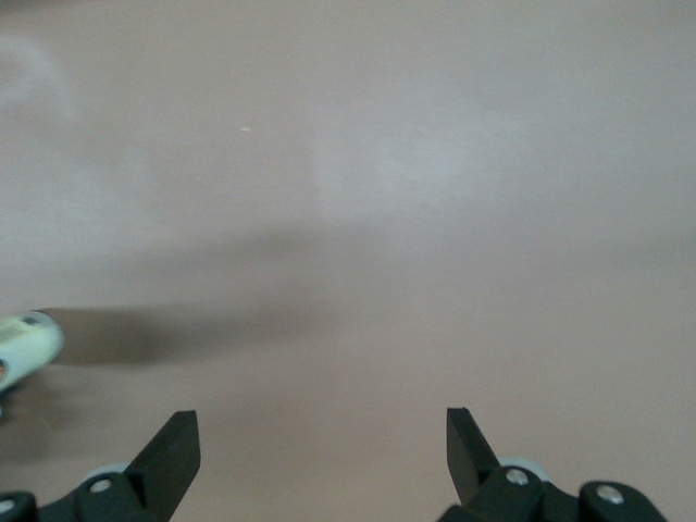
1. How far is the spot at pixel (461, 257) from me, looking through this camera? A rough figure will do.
53 centimetres
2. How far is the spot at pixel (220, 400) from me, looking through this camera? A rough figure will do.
55 centimetres
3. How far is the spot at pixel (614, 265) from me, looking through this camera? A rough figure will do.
53 centimetres
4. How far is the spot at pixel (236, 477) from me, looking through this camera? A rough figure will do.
57 centimetres
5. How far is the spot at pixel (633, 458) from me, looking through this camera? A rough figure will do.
58 centimetres
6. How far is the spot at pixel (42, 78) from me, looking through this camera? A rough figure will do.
49 centimetres
